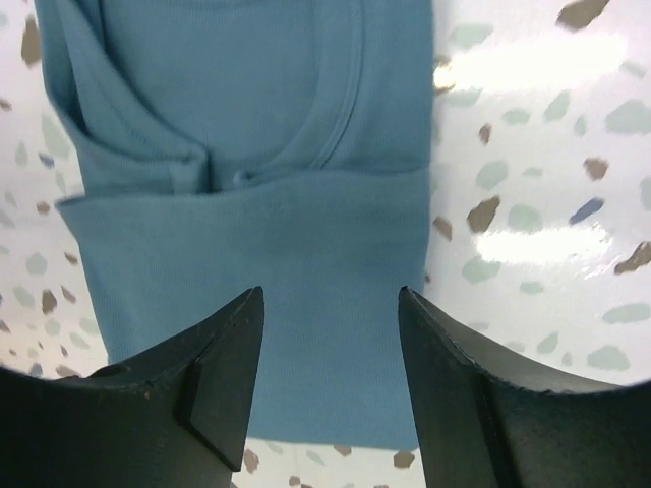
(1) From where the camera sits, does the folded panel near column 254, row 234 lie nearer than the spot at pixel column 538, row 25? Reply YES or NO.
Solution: NO
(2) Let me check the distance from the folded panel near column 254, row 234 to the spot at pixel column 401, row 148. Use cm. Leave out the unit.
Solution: 8.5
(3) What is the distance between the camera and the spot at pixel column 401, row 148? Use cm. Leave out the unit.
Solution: 18.9
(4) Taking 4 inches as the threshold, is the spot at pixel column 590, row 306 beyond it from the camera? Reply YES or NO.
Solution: YES
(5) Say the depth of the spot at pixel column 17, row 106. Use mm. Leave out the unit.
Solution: 232
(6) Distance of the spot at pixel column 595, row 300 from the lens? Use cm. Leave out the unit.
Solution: 19.8
